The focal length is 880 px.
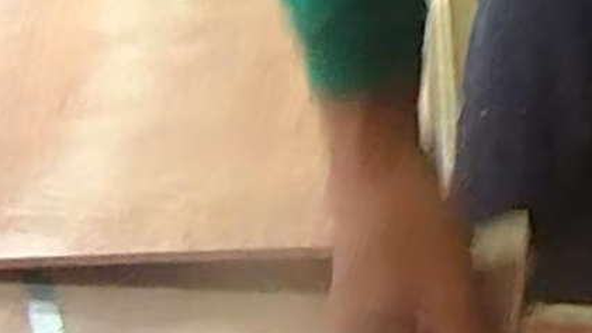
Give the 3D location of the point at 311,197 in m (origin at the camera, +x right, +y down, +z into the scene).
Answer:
(0.014, 0.027, 0.783)

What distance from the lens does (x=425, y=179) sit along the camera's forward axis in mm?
408

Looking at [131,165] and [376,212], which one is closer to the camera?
[376,212]

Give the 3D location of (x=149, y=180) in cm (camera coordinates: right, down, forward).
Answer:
(-13.7, 1.3, 83.7)

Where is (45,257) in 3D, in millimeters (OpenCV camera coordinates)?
(-229, 84, 817)

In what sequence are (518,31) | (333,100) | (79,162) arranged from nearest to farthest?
(333,100), (518,31), (79,162)

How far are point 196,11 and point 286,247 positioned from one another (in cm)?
31.0

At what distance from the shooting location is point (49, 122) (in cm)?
89.9

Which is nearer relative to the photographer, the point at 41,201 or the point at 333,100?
the point at 333,100

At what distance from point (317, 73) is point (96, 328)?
1.582 ft

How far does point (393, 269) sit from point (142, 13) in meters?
0.626

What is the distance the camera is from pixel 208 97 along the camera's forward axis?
88.0 cm

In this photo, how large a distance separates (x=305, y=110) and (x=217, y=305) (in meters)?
0.199

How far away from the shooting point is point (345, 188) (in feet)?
1.314

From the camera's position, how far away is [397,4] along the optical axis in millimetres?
400

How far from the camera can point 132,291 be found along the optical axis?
2.697 feet

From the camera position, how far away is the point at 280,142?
0.823 meters

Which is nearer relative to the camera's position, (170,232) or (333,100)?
(333,100)

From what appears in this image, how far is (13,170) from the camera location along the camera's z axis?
0.875m

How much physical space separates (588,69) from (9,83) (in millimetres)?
652

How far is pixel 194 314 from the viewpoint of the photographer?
0.795 meters

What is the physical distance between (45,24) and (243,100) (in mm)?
259

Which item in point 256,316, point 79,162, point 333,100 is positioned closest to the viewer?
point 333,100
